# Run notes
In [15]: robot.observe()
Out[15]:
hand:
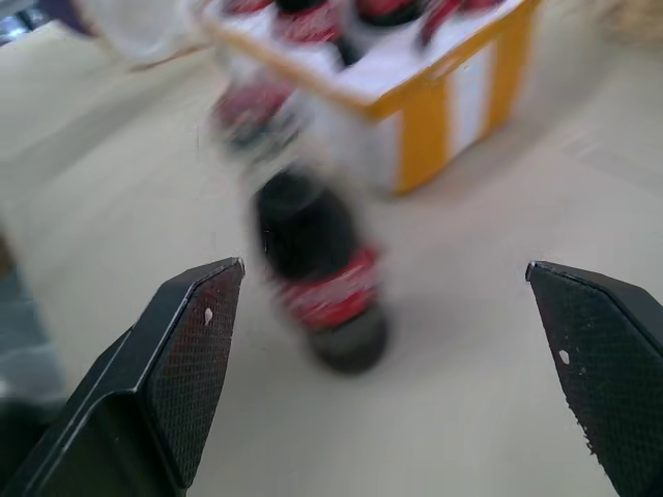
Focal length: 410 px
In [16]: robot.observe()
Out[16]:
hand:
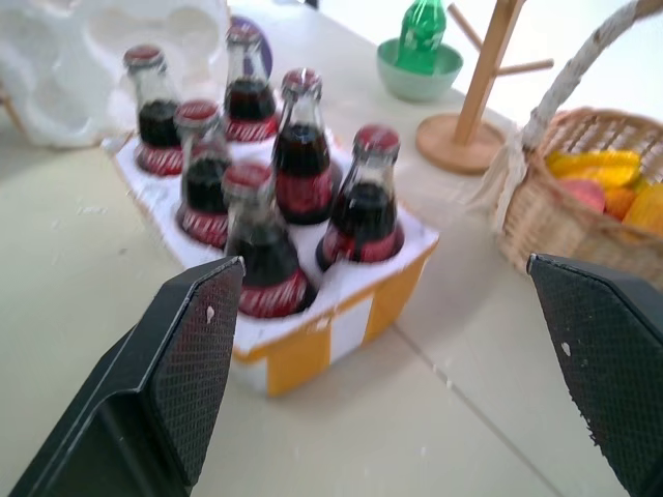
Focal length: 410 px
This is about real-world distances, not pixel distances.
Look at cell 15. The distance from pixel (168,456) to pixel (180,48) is 56 cm.
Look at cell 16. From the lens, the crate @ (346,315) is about 28 cm away.
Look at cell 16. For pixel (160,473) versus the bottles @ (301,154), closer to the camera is pixel (160,473).
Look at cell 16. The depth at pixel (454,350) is 36 cm.
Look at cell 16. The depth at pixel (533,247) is 36 cm.
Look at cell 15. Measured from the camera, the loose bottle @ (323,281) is 17 cm away.
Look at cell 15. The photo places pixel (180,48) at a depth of 52 cm.
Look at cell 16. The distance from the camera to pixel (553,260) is 9 cm.
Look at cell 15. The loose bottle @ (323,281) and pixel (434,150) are 17 cm apart.
